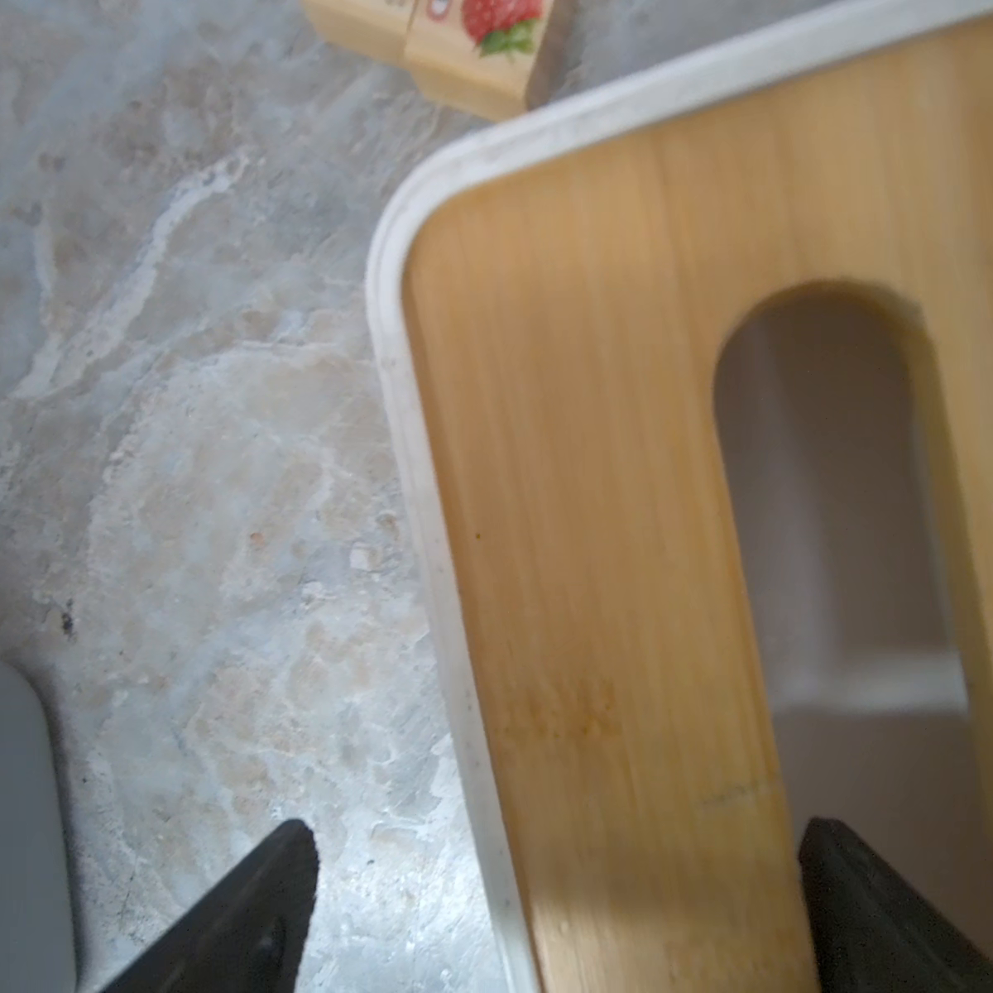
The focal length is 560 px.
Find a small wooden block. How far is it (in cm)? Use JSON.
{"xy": [480, 46], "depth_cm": 13.0}
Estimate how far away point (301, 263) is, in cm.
15.4
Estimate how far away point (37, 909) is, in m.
0.159
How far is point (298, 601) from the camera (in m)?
0.159
